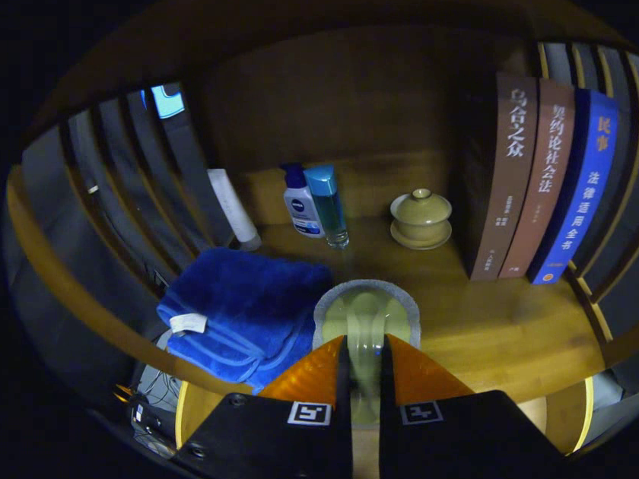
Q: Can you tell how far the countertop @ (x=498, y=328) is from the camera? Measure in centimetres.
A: About 19.8 cm
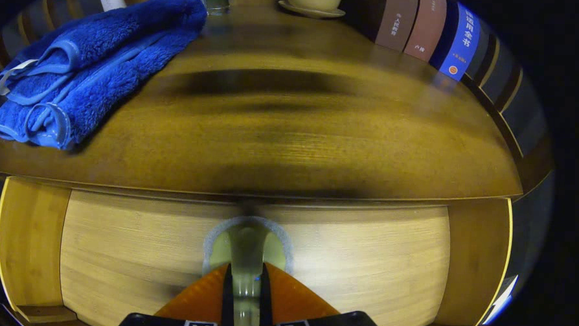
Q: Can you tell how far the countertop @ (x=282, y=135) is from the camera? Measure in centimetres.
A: About 9.3 cm
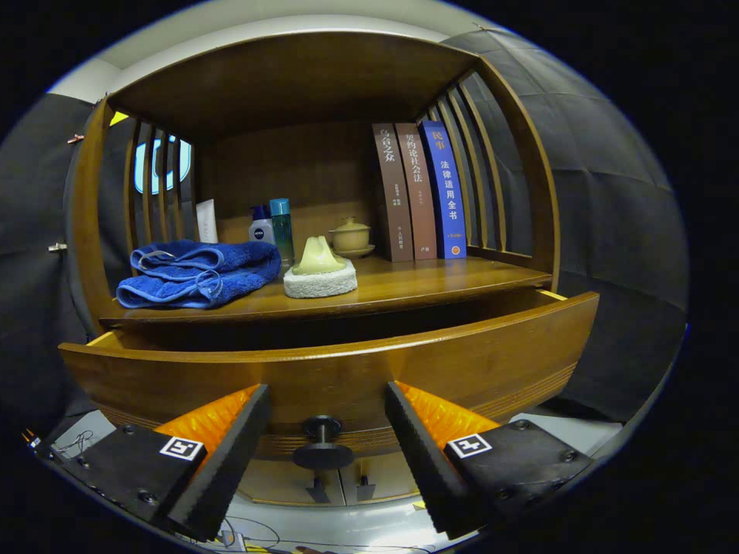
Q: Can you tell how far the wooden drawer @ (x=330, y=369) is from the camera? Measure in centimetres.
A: About 13.8 cm
